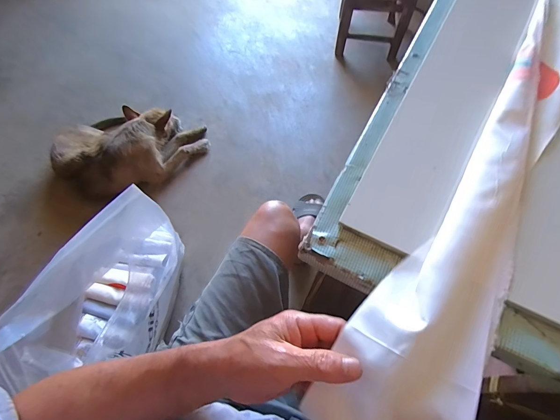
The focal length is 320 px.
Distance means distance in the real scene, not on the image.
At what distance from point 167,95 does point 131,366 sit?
1.321m

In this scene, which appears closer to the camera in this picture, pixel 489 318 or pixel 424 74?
pixel 489 318

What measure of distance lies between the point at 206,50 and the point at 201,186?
0.795 metres

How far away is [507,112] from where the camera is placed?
405 millimetres

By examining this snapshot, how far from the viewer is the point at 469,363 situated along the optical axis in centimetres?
27.9

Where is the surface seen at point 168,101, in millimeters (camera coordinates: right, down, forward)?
(-496, -478, 1353)

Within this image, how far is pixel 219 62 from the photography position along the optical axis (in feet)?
4.897

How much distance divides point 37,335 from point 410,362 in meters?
0.601

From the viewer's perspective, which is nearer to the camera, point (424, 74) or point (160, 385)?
point (160, 385)

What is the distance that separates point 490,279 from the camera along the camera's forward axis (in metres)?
0.315

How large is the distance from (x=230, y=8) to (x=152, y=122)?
106.4 centimetres

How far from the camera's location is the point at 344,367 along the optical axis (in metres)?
0.258

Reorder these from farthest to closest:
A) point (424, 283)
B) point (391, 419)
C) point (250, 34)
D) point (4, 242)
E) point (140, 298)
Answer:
point (250, 34) → point (4, 242) → point (140, 298) → point (424, 283) → point (391, 419)

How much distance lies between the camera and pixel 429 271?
0.302 meters

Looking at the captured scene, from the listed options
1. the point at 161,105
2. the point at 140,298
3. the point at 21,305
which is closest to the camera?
the point at 21,305

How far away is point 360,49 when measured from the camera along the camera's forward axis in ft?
5.018

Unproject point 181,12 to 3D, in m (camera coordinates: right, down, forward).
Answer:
(-0.541, -1.071, 1.674)

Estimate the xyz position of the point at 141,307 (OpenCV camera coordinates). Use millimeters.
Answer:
(-311, 216, 678)

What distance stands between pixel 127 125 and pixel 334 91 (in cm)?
87.7

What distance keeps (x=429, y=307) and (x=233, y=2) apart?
6.582 feet

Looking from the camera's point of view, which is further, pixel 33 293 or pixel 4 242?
pixel 4 242

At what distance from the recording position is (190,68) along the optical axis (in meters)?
1.476

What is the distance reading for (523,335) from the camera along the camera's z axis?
0.305 metres
